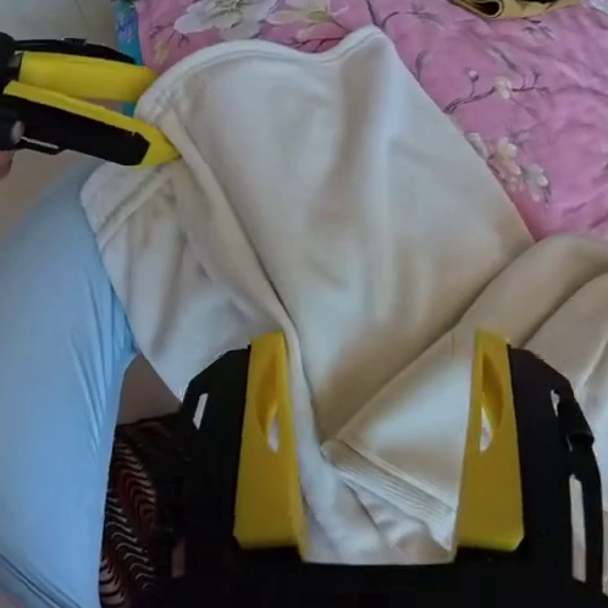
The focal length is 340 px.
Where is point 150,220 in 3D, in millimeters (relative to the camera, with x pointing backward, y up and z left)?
(-230, 58, 109)

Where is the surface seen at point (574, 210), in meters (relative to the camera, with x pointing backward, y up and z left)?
(-0.238, 0.091, -0.237)

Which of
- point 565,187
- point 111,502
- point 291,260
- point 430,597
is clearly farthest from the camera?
point 111,502

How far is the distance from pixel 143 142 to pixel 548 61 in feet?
1.37

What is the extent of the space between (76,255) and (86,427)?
0.13 metres

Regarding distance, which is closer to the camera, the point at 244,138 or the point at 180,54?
the point at 244,138

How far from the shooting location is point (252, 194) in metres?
0.20

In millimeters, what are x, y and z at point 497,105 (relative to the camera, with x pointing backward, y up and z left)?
(-251, 188, -166)

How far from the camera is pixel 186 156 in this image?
0.21 m

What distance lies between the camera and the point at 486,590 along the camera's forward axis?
3.7cm

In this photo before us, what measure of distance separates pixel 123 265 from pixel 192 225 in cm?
6.6

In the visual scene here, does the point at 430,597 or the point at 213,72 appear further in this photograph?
the point at 213,72

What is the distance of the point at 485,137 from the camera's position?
0.798 ft

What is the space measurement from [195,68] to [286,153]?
0.10 metres

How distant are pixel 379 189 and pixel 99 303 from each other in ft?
0.71

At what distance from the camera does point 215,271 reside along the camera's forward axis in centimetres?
21.2

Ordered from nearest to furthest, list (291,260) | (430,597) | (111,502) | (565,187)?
(430,597)
(291,260)
(565,187)
(111,502)

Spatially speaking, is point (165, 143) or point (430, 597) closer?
point (430, 597)

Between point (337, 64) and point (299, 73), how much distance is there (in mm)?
32

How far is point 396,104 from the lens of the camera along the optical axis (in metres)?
0.22

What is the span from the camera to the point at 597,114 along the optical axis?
0.852 ft

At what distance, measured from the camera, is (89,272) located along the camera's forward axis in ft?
0.79

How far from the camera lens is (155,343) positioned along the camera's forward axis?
0.24 m
